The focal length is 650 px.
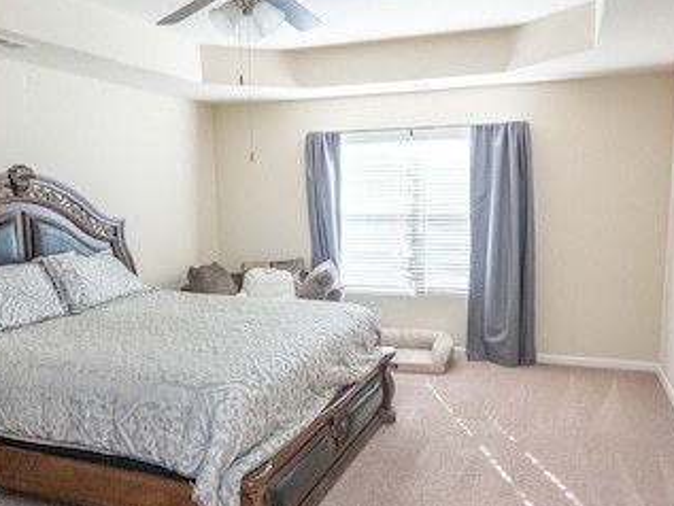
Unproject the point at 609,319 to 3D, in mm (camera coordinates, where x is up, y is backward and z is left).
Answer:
(-563, -5409, -2232)

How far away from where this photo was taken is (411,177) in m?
5.92

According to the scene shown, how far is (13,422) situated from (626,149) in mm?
4713

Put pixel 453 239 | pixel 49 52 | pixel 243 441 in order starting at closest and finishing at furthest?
pixel 243 441, pixel 49 52, pixel 453 239

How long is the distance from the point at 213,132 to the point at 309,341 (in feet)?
12.1

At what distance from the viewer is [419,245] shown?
597 centimetres

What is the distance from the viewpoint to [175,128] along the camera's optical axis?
587 cm

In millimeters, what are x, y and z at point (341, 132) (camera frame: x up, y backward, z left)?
(1079, -5996, -30)

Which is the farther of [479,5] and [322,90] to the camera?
[322,90]

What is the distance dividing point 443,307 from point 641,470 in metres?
2.64

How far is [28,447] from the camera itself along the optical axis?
2.89 meters

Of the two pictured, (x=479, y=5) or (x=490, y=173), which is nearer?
(x=479, y=5)

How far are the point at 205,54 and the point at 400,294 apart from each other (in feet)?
8.83

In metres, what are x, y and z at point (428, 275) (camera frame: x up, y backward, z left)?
(-0.22, -5.96, -0.83)

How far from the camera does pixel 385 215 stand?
604 centimetres

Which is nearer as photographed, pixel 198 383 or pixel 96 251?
pixel 198 383

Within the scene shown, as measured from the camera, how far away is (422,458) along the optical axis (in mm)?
3646

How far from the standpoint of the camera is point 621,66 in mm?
4820

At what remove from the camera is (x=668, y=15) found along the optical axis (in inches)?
136

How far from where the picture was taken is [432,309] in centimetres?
597

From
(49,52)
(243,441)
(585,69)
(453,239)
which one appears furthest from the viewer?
(453,239)

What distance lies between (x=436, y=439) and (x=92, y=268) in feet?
8.13

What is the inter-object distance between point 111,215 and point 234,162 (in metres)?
1.73
